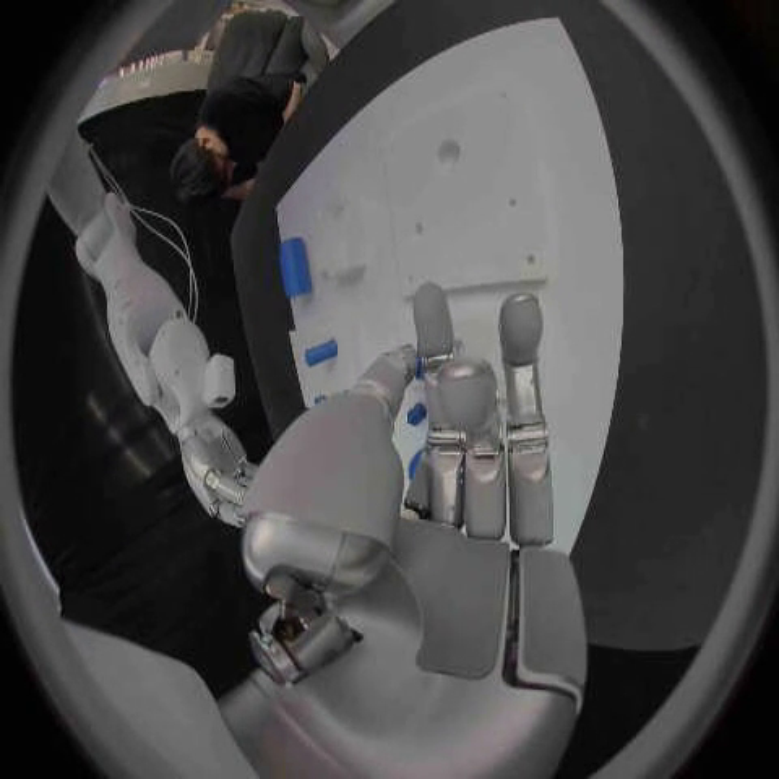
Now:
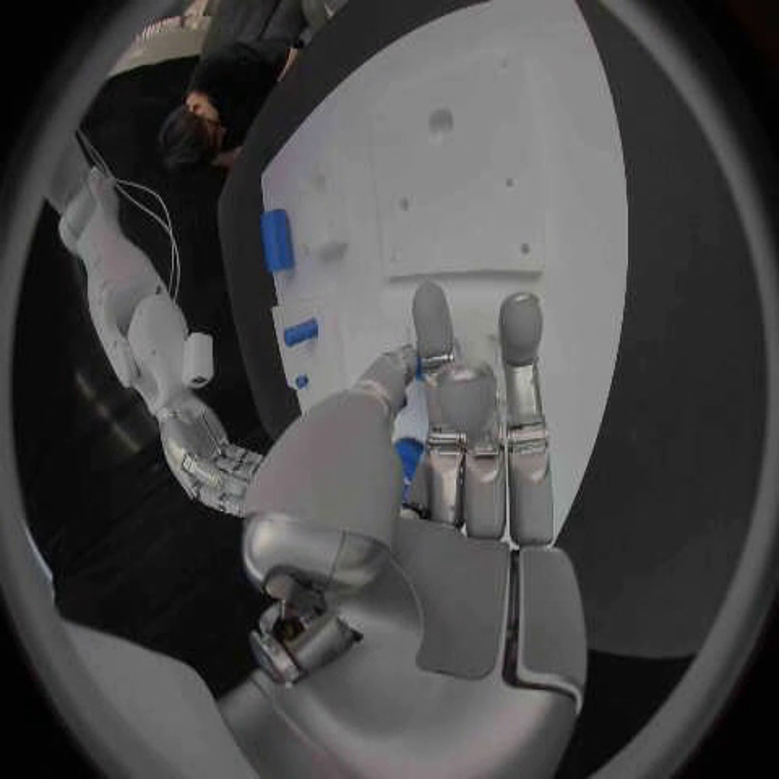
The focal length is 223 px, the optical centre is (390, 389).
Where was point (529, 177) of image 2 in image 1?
[529, 195]
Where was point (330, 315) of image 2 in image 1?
[349, 336]
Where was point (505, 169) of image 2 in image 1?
[507, 190]
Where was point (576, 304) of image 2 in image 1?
[579, 305]
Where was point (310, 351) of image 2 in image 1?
[330, 370]
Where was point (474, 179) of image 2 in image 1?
[481, 201]
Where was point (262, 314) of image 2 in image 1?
[280, 338]
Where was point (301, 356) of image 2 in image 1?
[320, 376]
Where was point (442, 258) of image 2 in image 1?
[455, 275]
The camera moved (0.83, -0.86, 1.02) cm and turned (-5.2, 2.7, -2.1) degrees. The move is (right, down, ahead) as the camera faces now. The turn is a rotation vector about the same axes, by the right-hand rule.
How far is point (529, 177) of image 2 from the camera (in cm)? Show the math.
In image 1: (529, 195)
Lens distortion: too large to triangulate
Depth by eye ≈ 8.3 cm
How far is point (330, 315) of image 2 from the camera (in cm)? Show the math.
In image 1: (349, 336)
Lens distortion: too large to triangulate
Depth by eye ≈ 21.4 cm
